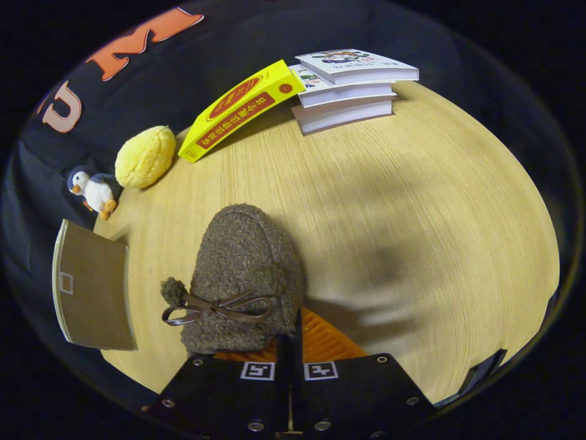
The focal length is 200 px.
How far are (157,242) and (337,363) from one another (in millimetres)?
346

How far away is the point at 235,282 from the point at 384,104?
32.1 centimetres

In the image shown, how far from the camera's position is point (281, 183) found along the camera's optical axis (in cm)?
25.0

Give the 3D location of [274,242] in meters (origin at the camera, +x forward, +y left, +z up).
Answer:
(0.147, 0.014, -0.019)

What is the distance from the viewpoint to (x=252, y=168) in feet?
0.916

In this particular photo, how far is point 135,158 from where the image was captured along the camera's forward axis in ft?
0.981

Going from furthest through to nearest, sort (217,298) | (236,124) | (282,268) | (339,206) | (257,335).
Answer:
(236,124), (339,206), (282,268), (217,298), (257,335)

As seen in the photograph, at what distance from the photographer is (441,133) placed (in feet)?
0.654

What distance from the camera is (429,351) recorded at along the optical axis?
115 millimetres

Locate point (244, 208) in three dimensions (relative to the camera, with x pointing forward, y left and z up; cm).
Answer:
(16.6, 4.1, 1.2)

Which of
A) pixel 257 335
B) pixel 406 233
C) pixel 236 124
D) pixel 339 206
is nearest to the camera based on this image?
pixel 257 335

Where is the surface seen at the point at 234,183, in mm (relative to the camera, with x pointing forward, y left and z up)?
(279, 86, 62)

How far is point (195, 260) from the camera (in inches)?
9.67

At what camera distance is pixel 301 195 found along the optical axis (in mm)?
232

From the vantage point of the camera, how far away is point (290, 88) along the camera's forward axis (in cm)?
22.6

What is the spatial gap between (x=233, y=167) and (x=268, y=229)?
7.47 inches

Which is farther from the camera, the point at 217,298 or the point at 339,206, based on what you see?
the point at 339,206

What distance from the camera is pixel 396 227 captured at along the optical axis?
182 millimetres

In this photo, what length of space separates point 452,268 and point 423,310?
55 mm

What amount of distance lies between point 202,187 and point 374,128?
0.283 meters

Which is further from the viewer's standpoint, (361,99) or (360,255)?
(361,99)

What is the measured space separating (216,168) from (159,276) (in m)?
0.227

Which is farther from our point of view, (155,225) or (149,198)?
(149,198)
